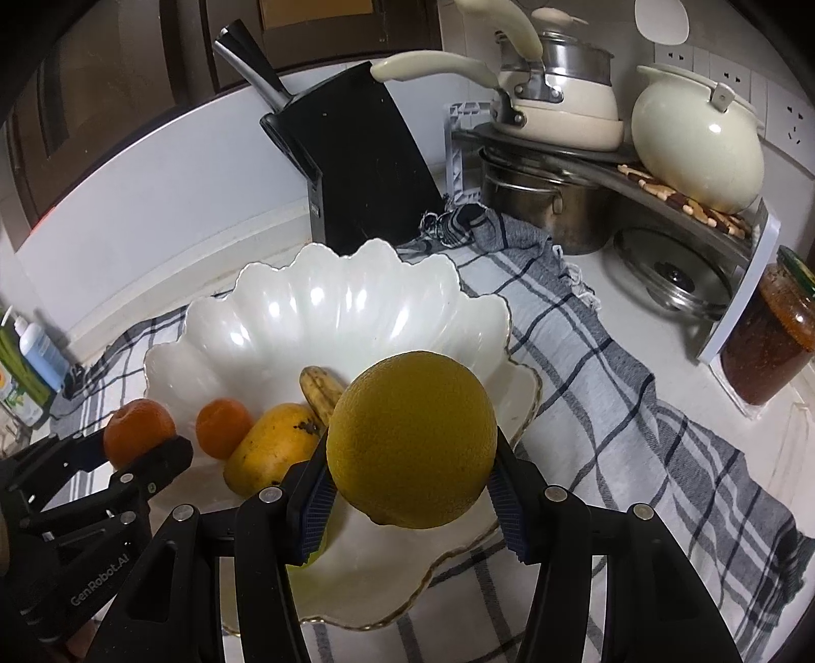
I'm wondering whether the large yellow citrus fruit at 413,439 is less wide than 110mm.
Yes
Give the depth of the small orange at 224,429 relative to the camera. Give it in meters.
0.181m
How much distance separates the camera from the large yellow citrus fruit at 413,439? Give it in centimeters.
8.0cm
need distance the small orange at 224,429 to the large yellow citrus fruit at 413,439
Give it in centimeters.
16.4cm
